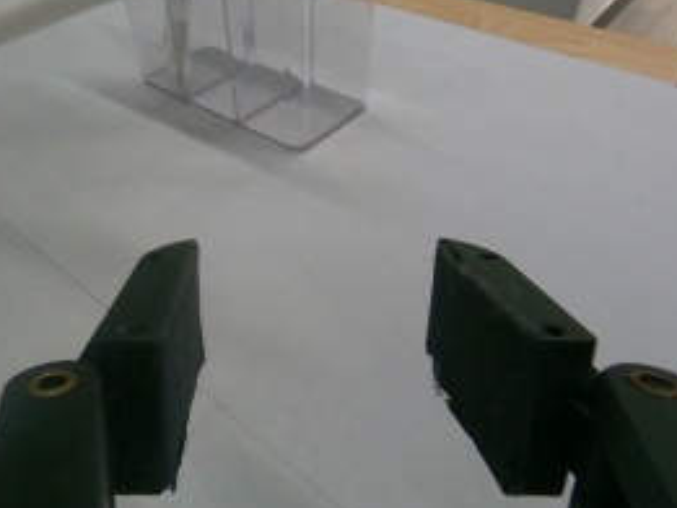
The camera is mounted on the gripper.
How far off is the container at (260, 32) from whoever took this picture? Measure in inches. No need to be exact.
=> ~10 inches
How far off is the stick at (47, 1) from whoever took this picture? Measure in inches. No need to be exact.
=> ~7 inches
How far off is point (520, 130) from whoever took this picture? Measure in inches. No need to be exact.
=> ~12 inches
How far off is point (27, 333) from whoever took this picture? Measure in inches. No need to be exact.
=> ~8 inches
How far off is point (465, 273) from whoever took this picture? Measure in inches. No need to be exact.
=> ~4 inches
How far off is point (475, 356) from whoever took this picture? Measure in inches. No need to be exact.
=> ~3 inches
